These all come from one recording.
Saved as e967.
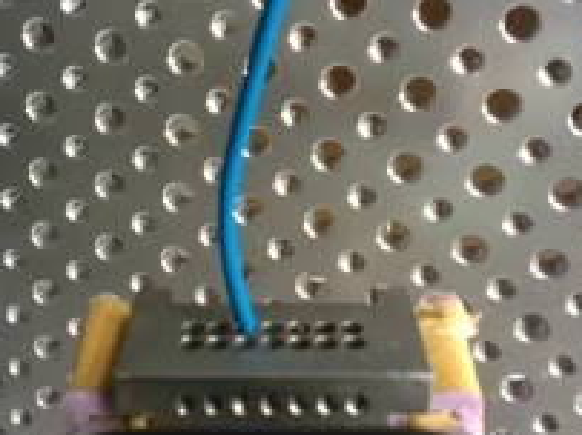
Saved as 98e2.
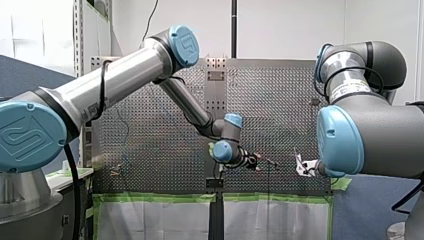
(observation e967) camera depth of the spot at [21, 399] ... 280 mm
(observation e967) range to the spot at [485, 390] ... 247 mm
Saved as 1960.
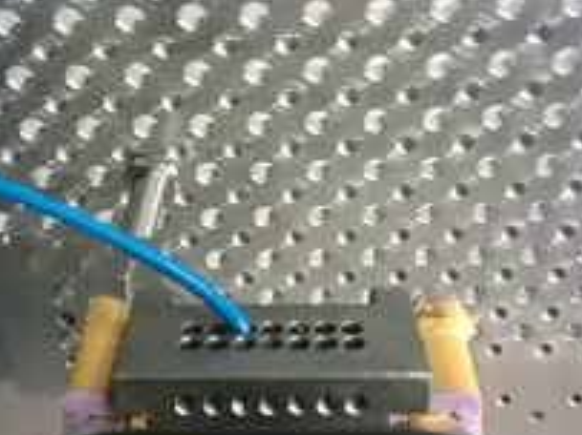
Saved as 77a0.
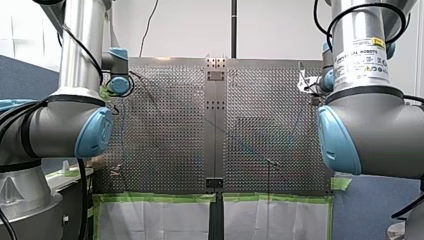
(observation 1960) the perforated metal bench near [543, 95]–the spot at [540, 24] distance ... 25 mm
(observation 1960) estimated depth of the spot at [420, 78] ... 285 mm
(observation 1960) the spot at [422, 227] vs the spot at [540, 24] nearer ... the spot at [540, 24]
